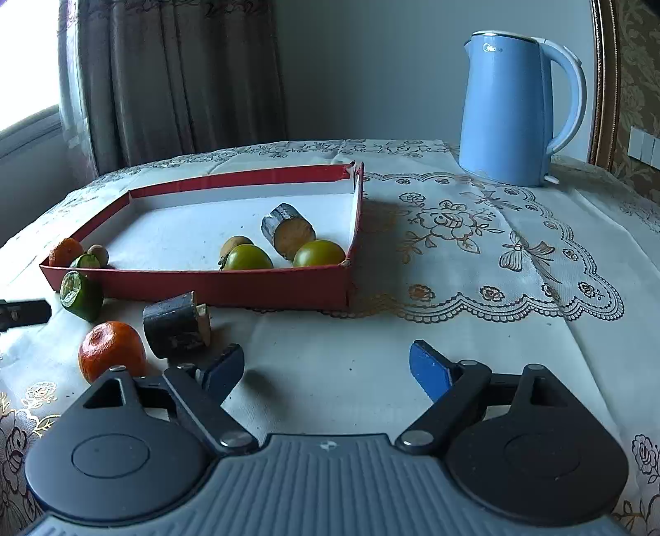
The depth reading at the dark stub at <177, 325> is 16 cm.
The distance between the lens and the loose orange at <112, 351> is 13 cm.
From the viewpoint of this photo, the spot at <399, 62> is 91 cm away.
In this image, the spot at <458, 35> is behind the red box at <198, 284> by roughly 57 cm.
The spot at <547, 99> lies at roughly 30 cm from the camera.
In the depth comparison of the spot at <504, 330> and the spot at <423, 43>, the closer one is the spot at <504, 330>.
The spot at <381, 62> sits 94 cm from the camera.
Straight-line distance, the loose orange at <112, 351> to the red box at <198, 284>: 7 cm.
